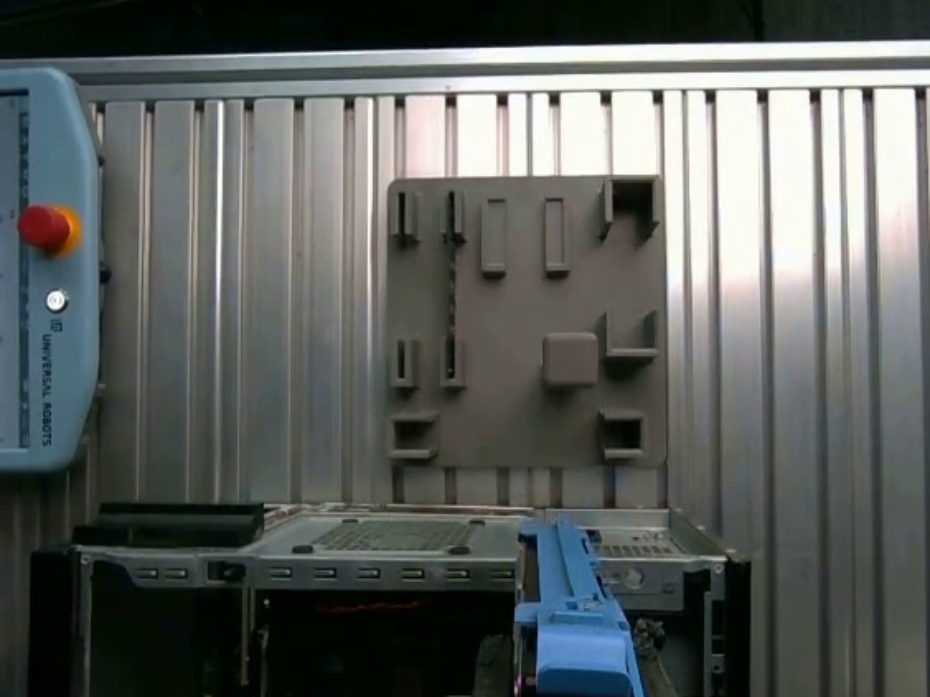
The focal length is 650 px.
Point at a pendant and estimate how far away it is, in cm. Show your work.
Location: (42, 269)
Opposite edges: (50, 68), (50, 472)
Apparent size = 472 - 68 = 404 px
True size: about 28.9 cm
Depth = focal length * true size / apparent size = 650 * 28.9 / 404 = 46.5 cm
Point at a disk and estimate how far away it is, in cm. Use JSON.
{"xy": [577, 664], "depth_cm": 12.0}
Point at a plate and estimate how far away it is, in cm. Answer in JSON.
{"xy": [528, 318], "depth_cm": 48.2}
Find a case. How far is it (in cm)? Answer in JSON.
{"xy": [398, 541], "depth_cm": 35.9}
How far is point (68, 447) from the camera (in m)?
0.460
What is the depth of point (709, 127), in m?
0.492
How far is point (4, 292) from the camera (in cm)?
46.9
